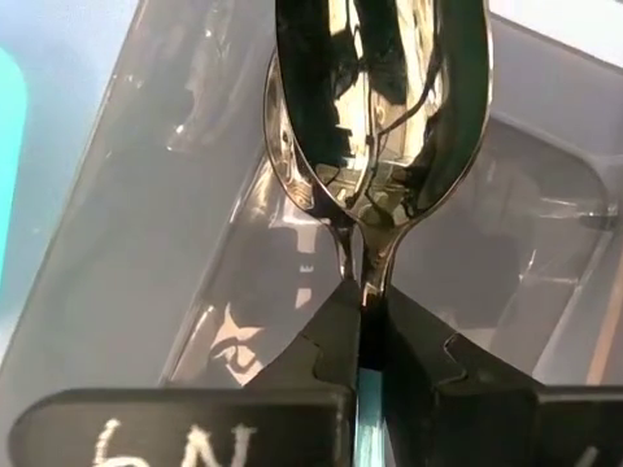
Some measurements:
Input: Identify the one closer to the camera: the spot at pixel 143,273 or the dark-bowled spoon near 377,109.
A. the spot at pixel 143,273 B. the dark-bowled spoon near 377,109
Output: B.
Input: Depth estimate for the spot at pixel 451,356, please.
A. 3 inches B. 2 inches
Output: A.
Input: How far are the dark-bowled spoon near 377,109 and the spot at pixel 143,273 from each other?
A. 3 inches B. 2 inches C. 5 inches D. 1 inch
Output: C.
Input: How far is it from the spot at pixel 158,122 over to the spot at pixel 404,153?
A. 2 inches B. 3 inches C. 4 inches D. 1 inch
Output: C.
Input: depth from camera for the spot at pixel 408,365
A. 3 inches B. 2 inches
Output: A.
